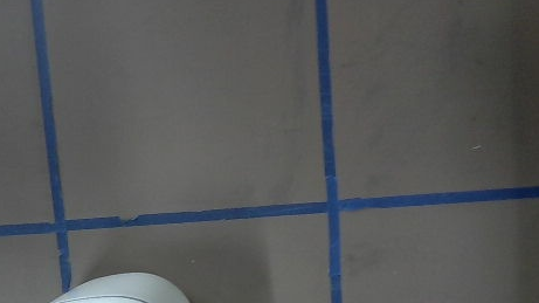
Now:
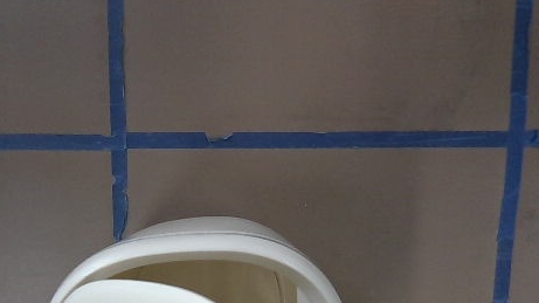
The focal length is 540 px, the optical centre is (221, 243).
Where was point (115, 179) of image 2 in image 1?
[60, 252]
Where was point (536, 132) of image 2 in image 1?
[346, 201]
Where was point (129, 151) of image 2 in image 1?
[68, 232]
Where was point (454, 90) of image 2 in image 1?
[286, 176]
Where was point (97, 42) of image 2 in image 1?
[40, 162]
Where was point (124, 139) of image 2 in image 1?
[64, 225]
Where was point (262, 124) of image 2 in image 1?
[157, 208]
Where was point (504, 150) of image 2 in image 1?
[326, 214]
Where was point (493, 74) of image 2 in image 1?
[312, 163]
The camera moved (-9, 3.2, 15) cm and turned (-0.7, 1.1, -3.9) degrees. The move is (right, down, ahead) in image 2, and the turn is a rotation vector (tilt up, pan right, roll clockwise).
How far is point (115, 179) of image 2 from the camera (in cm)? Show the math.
In image 1: (60, 252)
Lens distortion: small
Without the rotation = (60, 252) rotated by (0.7, -1.1, 3.9) degrees = (49, 234)
Shift in x = 49 - 115 = -66 px
Pixels from centre = 49 - 221 = -172 px
Depth = (focal length * move right - pixels from centre * move ahead) / shift = (540 * (-9) - (-172) * 15) / (-66) = (-4860 - (-2580)) / (-66) = -2280 / (-66) = 34.5 cm
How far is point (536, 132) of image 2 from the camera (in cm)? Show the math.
In image 1: (346, 201)
Lens distortion: small
Without the rotation = (346, 201) rotated by (0.7, -1.1, 3.9) degrees = (338, 203)
Shift in x = 338 - 536 = -198 px
Pixels from centre = 338 - 221 = 117 px
Depth = (focal length * move right - pixels from centre * move ahead) / shift = (540 * (-9) - 117 * 15) / (-198) = (-4860 - 1755) / (-198) = -6615 / (-198) = 33.4 cm
